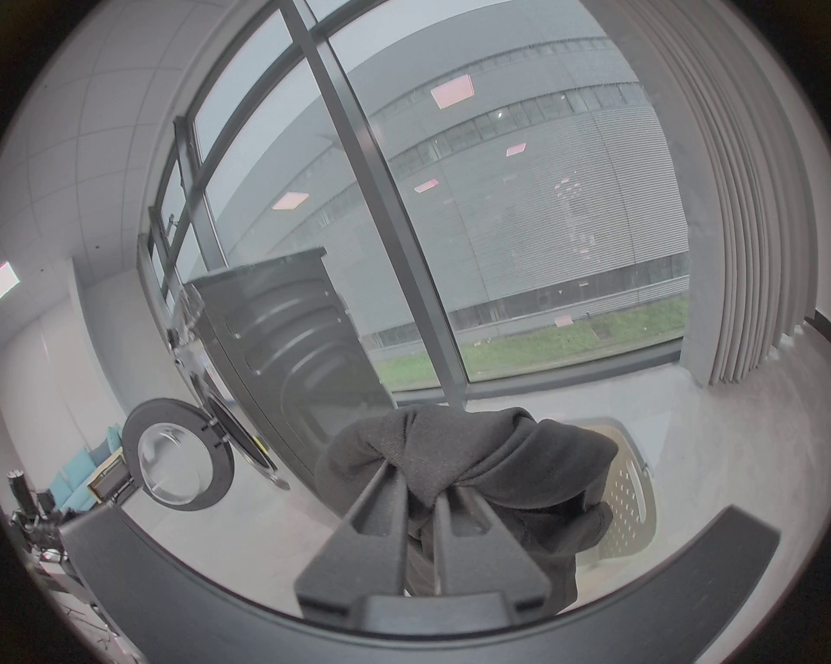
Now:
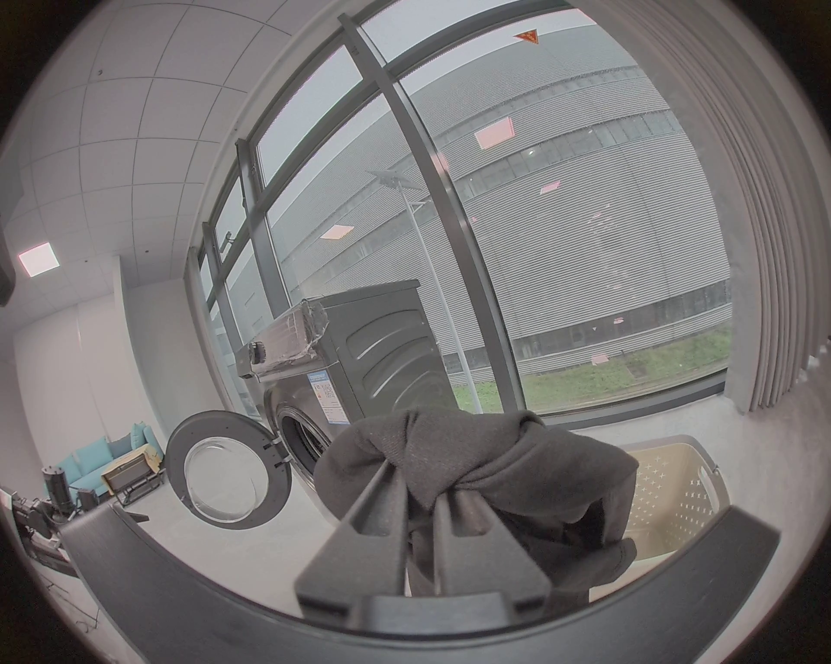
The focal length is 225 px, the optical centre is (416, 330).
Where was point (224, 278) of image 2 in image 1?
[173, 262]
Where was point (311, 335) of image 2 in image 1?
[188, 318]
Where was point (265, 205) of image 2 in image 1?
[202, 182]
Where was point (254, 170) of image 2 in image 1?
[191, 147]
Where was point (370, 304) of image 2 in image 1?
[255, 279]
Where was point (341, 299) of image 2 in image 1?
[220, 278]
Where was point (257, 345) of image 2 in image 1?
[172, 331]
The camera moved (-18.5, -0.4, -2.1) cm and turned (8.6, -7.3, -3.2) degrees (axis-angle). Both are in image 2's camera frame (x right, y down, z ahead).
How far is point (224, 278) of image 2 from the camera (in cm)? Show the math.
Match in image 1: (173, 262)
Lens distortion: too large to triangulate
Depth by eye ≈ 238.2 cm
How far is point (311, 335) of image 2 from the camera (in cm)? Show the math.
Match in image 1: (188, 318)
Lens distortion: too large to triangulate
Depth by eye ≈ 36.3 cm
